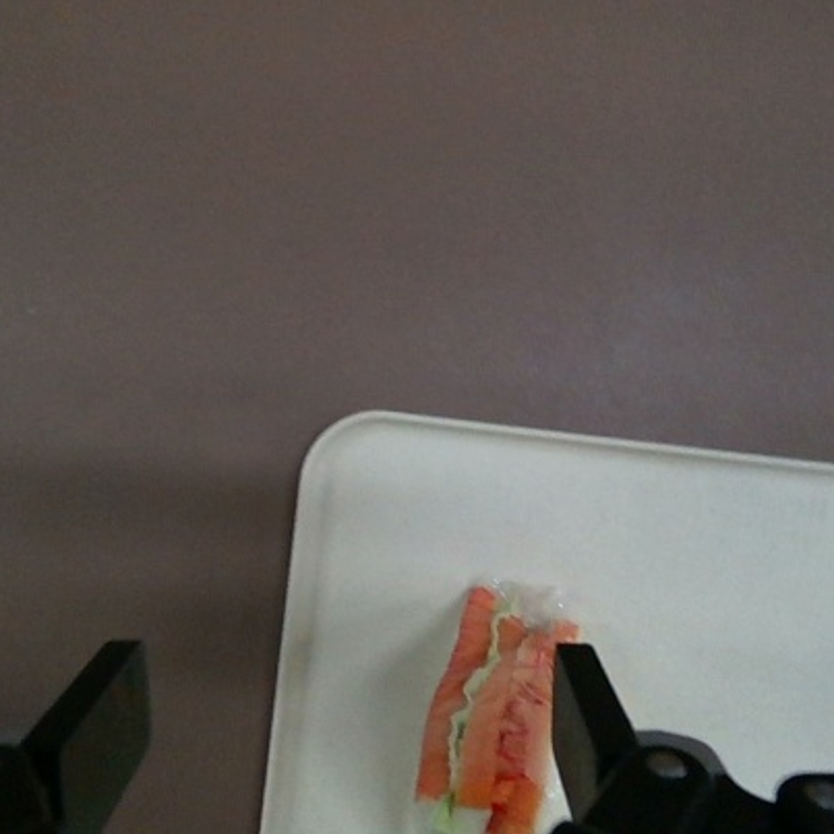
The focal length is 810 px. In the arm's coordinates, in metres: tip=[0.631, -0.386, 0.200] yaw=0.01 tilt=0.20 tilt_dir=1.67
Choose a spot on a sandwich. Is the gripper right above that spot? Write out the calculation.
Sandwich: at (489, 735)
Going straight down, the gripper lands at: (395, 540)
Error right in the image: about 0.035 m
Error up in the image: about -0.059 m
Image right, in the arm's axes = (cos(yaw), sin(yaw)) = (cos(0.01), sin(0.01)) = (1.000, 0.010)
Image up, in the arm's axes = (-sin(yaw), cos(yaw)) = (-0.010, 1.000)
Move = error right * image right + error up * image up = 0.035 * (1.000, 0.010) + (-0.059) * (-0.010, 1.000) = (0.036, -0.059) m
Target = tip + move = (0.631, -0.386) + (0.036, -0.059) = (0.667, -0.445) m
Length of the move = sqrt(0.036^2 + (-0.059)^2) = 0.069 m
Lined up (within 0.02 m)? 0.069 >= 0.02, so no
